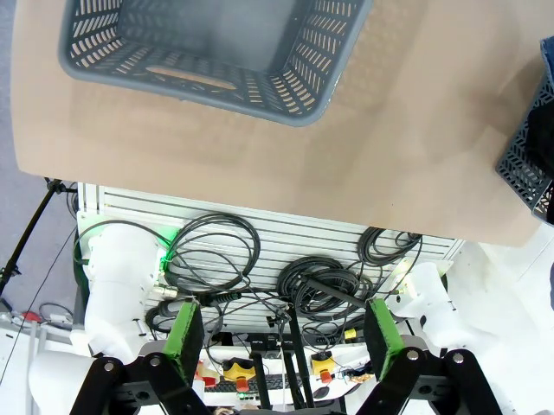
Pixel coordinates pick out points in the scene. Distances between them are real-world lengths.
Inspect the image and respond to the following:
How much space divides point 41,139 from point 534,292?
69.19 inches

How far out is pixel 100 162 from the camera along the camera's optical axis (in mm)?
371

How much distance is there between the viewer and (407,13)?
1.025 feet

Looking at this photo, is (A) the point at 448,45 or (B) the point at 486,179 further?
(B) the point at 486,179

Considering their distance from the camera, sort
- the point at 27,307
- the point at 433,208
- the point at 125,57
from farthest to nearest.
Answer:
the point at 27,307 → the point at 433,208 → the point at 125,57

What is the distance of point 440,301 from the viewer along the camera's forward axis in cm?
76.7

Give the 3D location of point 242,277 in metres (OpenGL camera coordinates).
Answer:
(-0.084, -0.171, -0.768)

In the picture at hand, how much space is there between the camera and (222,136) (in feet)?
1.260

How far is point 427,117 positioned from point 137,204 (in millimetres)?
544

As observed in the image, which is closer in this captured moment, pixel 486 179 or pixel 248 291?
pixel 486 179

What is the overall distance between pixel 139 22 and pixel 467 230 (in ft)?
2.285

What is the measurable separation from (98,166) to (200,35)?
219 millimetres

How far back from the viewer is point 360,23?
0.206 m

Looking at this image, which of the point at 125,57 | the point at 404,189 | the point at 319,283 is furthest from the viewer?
the point at 319,283

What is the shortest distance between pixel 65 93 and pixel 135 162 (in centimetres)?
13.4

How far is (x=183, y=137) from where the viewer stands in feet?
1.231

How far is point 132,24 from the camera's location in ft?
0.893

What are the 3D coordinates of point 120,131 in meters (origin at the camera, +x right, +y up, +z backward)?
(-0.196, 0.098, -0.353)

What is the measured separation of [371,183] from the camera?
47.2 cm

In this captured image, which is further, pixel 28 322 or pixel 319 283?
pixel 28 322

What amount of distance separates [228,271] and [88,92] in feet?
1.753

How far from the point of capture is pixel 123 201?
0.575 m

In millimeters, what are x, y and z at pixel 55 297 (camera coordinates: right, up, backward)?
(-1503, -604, -1703)
